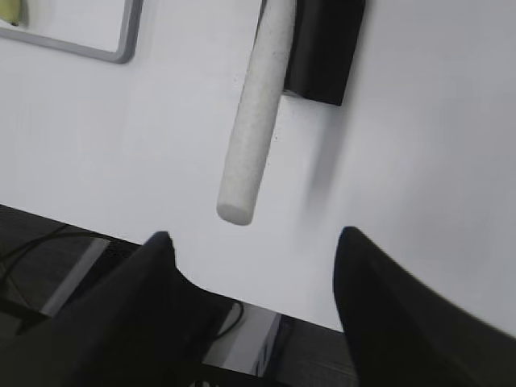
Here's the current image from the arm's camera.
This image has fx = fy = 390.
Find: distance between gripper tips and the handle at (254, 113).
Approximately 3 inches
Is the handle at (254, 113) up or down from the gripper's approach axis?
Up
